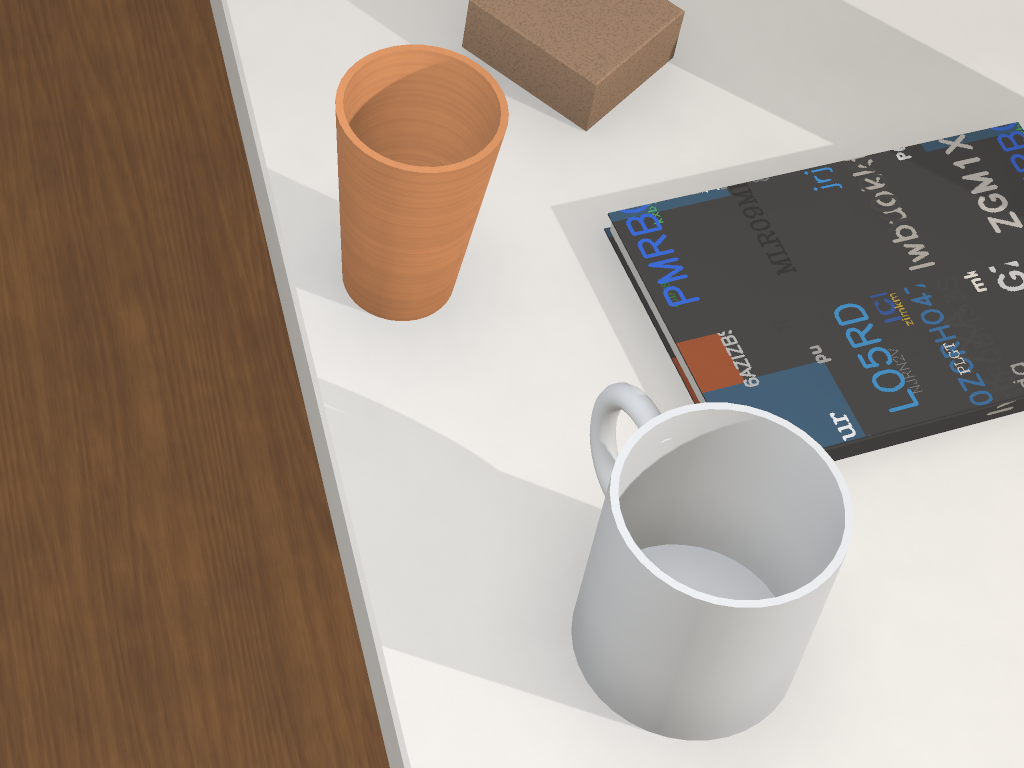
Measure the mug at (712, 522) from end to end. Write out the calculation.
Real size ≈ 12.5 cm
Opposite edges: (672, 737), (735, 404)
Size in the image = √((735 - 672)² + (737 - 404)²) = 339 px
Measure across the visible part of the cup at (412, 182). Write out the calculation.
Real size ≈ 5.9 cm
Opposite edges: (337, 158), (480, 205)
Size in the image = √((480 - 337)² + (205 - 158)²) = 151 px
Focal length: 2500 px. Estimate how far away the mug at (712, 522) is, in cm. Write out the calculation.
Depth = focal length × real size / size in the image = 2500 × 12.5 / 339 = 92.2 cm
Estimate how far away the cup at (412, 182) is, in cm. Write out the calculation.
Depth = focal length × real size / size in the image = 2500 × 5.9 / 151 = 97.7 cm
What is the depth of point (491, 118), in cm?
96.5
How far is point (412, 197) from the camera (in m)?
0.942
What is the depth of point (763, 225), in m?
1.057
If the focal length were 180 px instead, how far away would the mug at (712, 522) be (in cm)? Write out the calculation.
Depth = focal length × real size / size in the image = 180 × 12.5 / 339 = 6.6 cm
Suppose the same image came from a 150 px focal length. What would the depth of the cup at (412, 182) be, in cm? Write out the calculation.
Depth = focal length × real size / size in the image = 150 × 5.9 / 151 = 5.9 cm
